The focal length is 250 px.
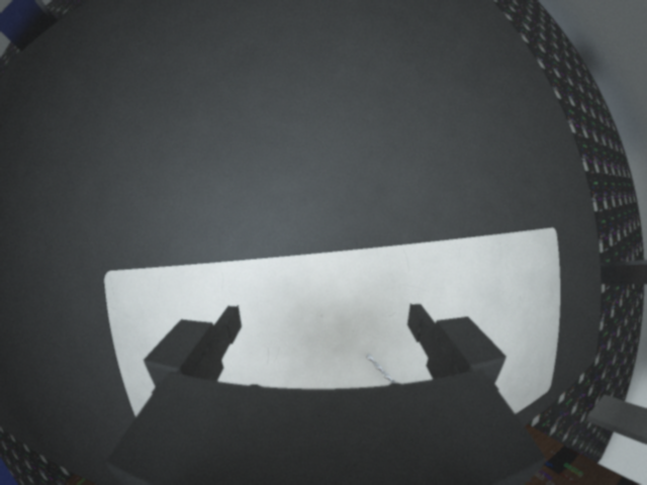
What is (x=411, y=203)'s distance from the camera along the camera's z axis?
24.5cm

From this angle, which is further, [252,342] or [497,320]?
[497,320]

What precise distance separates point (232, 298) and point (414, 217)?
19.4cm

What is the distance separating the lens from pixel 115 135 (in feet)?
0.70

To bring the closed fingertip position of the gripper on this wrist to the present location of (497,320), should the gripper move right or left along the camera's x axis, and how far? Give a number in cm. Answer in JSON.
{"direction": "right", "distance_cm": 21.2}

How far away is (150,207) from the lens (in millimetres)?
213

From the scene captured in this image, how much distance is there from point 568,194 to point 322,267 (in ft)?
1.49

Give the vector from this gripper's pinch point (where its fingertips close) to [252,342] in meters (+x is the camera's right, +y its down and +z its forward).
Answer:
(-0.066, 0.056, 0.098)

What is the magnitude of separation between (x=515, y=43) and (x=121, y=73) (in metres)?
0.76

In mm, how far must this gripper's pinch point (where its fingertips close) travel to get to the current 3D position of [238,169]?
175

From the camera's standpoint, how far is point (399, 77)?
0.26 meters

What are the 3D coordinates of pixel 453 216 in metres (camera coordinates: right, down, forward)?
(0.142, -0.028, 0.250)

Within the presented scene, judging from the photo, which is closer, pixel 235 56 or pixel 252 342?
pixel 252 342

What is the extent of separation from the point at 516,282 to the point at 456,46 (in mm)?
376

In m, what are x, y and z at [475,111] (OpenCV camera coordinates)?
(0.211, -0.181, 0.271)

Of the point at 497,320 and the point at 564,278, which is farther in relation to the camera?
the point at 564,278

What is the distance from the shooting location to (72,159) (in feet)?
0.66

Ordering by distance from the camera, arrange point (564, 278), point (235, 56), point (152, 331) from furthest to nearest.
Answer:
1. point (564, 278)
2. point (235, 56)
3. point (152, 331)

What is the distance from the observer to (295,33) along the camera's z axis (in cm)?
25.0

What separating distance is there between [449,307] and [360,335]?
0.10m

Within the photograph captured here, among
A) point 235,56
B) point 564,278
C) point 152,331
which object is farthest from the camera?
point 564,278

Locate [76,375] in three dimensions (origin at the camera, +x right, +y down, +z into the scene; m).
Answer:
(-0.321, 0.173, 0.178)

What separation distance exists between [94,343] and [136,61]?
1.244 ft

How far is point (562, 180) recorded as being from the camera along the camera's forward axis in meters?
0.29

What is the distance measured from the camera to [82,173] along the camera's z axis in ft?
0.67

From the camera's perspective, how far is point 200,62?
232mm

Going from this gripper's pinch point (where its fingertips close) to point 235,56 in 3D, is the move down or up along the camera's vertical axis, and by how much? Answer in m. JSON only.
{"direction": "up", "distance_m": 0.266}
